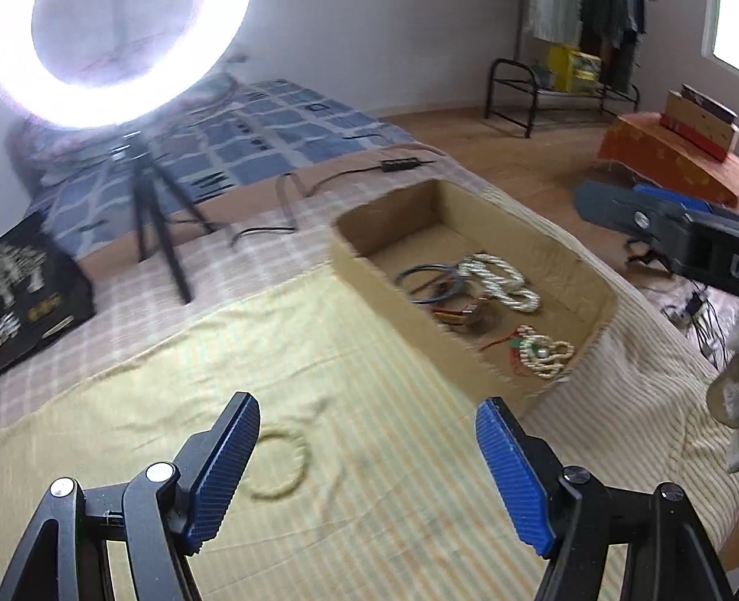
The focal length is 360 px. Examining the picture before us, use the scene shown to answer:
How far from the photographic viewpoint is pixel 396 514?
0.225 meters

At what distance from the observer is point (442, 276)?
1.266 feet

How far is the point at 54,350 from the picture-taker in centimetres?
32.0

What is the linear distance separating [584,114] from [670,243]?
288.2 centimetres

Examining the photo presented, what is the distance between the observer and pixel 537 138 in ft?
5.343

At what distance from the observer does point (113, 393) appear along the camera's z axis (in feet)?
0.937

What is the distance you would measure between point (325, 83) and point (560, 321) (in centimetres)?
161.8

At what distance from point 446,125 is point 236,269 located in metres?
1.634

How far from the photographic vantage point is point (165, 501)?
6.2cm

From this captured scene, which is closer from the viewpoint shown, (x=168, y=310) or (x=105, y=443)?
(x=105, y=443)

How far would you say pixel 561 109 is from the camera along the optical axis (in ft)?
6.864

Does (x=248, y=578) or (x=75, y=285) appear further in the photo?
(x=75, y=285)

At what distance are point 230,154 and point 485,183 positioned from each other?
537 millimetres

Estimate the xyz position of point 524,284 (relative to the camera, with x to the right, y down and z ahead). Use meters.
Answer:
(0.170, -0.018, 0.373)

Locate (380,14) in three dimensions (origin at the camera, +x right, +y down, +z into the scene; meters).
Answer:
(0.058, -1.368, 1.349)

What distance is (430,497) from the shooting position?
9.18 inches

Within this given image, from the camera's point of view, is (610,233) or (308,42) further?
(308,42)

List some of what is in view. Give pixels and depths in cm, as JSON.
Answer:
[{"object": "cardboard box", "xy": [588, 281], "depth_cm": 31.8}, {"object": "striped bedspread", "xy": [363, 582], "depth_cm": 19.0}]
